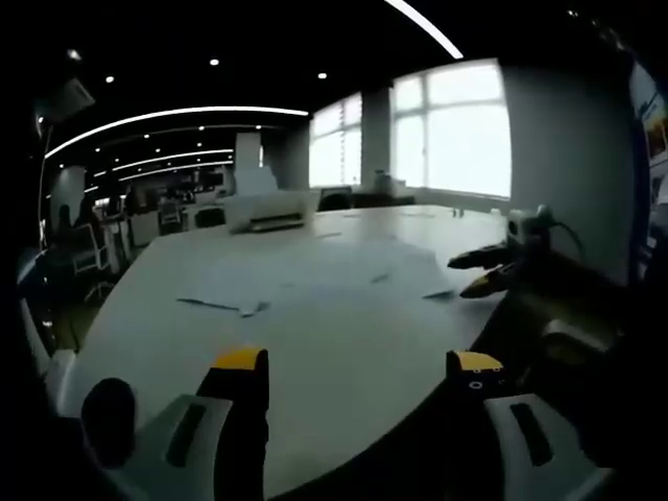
By my estimate, the papers at (313, 282) are 0.4 m from the camera.
The photo places pixel (306, 282) at a depth of 0.4 m.
The vector from the papers at (313, 282) to pixel (461, 146) has a length of 2.5 m.
Pixel (267, 106) sits 3.4 m from the camera.
Depth-wise, of pixel (402, 74) and pixel (499, 236), the nearer is pixel (499, 236).
The photo places pixel (461, 146) at a depth of 2.1 m.
The distance between the lens and pixel (400, 184) is 2.6 m.
Seen from the camera, pixel (389, 121) lies at a depth of 2.8 m.
